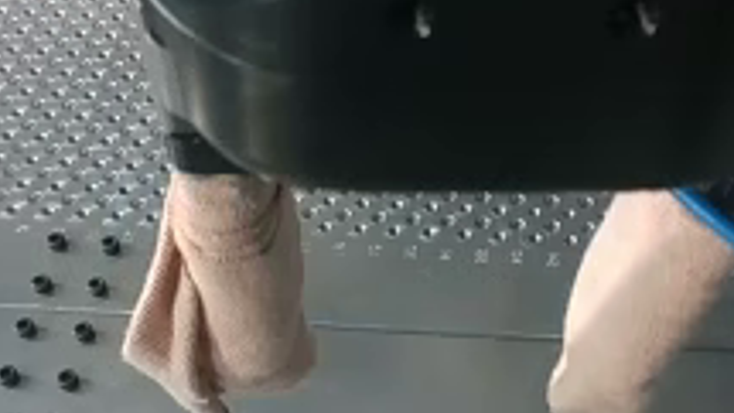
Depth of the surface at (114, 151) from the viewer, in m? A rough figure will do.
Close to 0.64 metres.
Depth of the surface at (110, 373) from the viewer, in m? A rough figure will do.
Close to 0.53 metres.
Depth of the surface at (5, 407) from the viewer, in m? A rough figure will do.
Close to 0.51 metres.
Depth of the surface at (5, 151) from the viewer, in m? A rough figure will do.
Close to 0.64 metres.
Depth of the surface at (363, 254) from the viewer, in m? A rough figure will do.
Close to 0.58 metres.
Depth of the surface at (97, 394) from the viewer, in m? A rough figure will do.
Close to 0.52 metres.
